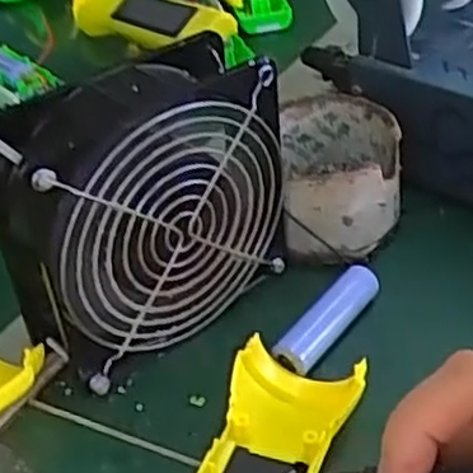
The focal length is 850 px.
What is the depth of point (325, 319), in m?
0.38
